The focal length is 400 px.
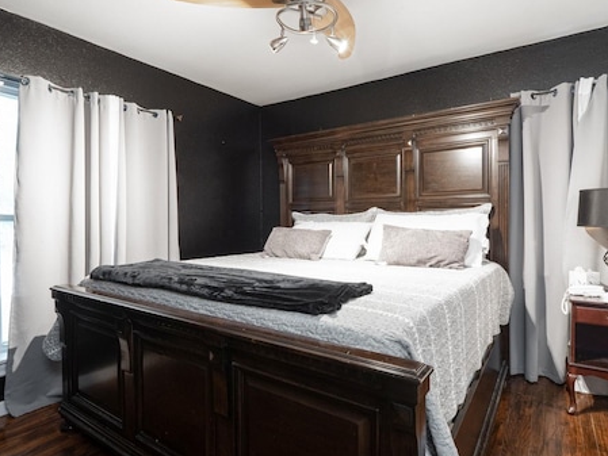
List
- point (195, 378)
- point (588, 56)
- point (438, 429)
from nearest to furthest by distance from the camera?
1. point (438, 429)
2. point (195, 378)
3. point (588, 56)

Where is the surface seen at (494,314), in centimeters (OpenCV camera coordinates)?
(114, 52, 239)

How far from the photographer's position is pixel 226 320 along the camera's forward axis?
1498mm

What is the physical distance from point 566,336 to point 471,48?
219cm

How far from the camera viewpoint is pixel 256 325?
1.44 meters

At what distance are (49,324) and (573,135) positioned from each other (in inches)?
146

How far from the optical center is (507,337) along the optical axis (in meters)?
2.90

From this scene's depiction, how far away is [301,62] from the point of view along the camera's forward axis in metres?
3.35

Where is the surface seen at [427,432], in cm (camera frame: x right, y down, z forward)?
(35, 57, 113)

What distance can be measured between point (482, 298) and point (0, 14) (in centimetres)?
328

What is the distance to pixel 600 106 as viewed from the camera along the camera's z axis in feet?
8.62

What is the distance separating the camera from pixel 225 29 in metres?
2.73

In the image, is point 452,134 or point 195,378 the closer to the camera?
point 195,378

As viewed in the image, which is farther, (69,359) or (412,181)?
(412,181)

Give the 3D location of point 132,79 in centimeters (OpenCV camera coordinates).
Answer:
(-137, -119, 323)

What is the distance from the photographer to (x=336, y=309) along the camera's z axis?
1.40 m

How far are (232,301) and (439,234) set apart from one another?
62.5 inches

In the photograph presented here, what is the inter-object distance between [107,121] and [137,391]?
2.00m

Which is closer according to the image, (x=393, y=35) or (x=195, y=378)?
(x=195, y=378)

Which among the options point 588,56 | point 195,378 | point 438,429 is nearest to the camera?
point 438,429

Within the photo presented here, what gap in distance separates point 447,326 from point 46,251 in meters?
2.46

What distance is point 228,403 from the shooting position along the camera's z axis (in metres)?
1.44

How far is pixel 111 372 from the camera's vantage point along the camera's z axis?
1.95 metres
